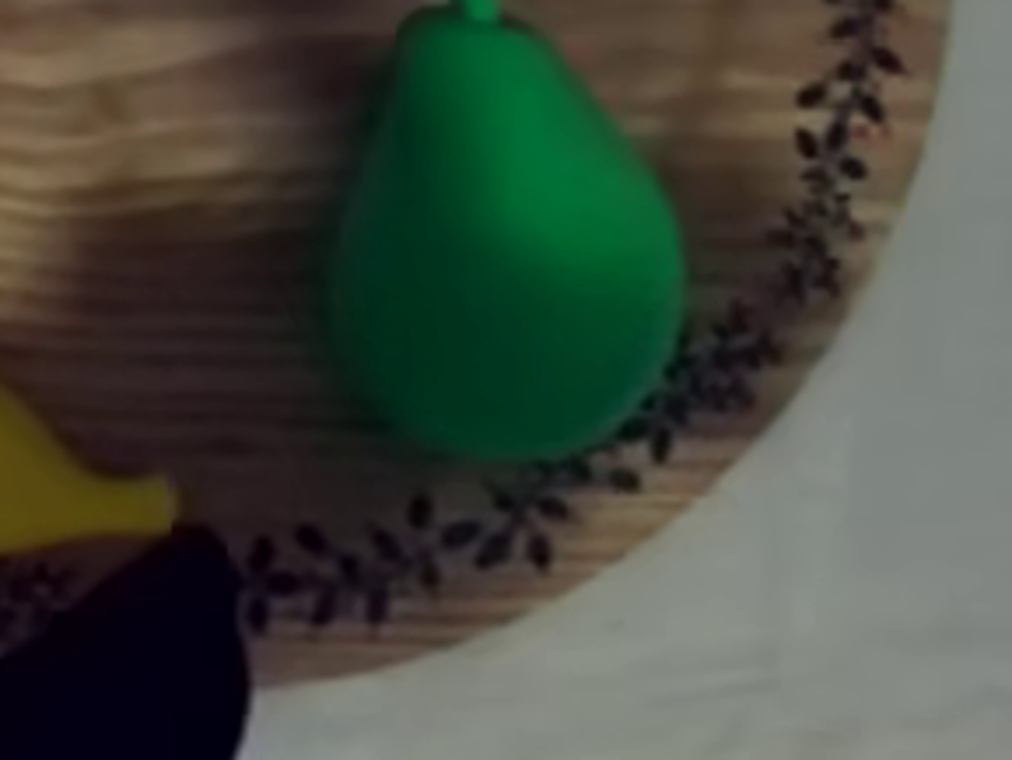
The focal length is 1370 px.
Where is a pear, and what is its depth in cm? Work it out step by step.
Location: (509, 253)
Endpoints: (455, 457), (573, 72)
Span in the image = sqrt((573 - 455)^2 + (457 - 72)^2) = 403 px
Real span ≈ 6.7 cm
Depth = focal length * real span / span in the image = 1370 * 6.7 / 403 = 22.8 cm
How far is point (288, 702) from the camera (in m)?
0.263
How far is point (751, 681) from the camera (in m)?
0.304
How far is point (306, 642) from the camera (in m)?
0.249
